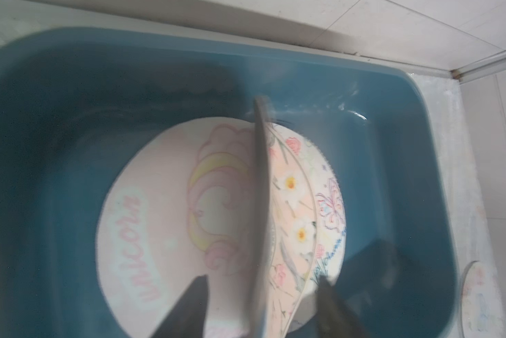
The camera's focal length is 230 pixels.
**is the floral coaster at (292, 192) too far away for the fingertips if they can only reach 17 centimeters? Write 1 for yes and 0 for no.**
0

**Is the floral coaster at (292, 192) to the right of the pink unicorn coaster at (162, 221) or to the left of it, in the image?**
right

